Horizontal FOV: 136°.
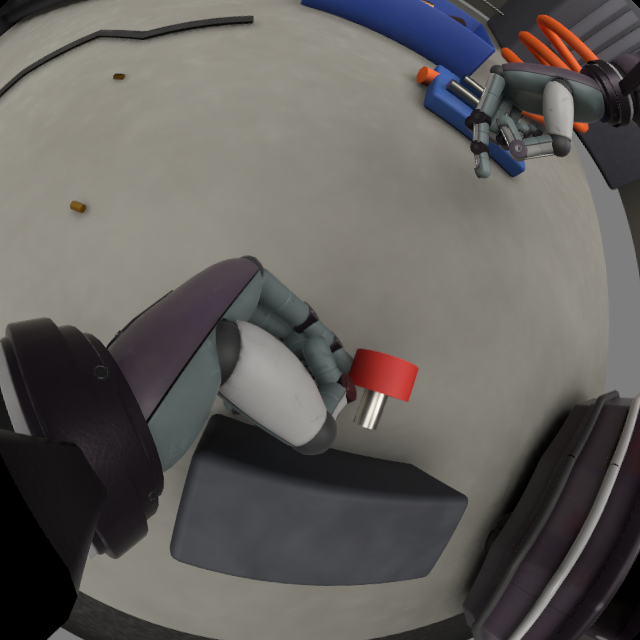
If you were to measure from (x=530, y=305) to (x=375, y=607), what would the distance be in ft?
1.686

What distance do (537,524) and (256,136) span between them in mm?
588

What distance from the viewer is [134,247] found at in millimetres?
197

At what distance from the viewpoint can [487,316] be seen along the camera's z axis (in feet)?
0.982

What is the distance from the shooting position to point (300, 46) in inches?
10.80

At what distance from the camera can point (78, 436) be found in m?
0.030

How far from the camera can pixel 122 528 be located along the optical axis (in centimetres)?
3.1

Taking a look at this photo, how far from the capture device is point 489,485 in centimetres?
28.3

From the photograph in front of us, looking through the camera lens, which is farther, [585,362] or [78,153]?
[585,362]

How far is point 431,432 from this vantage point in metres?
0.260

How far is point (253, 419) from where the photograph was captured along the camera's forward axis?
8.9 cm

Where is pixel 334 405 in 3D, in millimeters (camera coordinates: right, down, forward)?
(7, 40, 121)

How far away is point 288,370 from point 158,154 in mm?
273

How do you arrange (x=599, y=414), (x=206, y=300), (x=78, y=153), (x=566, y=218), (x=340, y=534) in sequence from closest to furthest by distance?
1. (x=206, y=300)
2. (x=340, y=534)
3. (x=78, y=153)
4. (x=599, y=414)
5. (x=566, y=218)

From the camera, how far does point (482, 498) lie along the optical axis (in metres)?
0.278

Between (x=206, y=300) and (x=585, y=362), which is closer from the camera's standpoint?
(x=206, y=300)

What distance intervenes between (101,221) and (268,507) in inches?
10.91

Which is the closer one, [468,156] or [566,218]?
[468,156]

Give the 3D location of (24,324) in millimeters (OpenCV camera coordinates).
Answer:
(-65, 1, 33)

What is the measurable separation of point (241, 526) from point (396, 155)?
0.391 m

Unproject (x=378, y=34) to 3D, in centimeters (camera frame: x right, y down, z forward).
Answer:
(12.8, -62.3, 33.8)

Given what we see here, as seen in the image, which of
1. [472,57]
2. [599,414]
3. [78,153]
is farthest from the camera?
[472,57]

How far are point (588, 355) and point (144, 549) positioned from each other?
2.878 ft
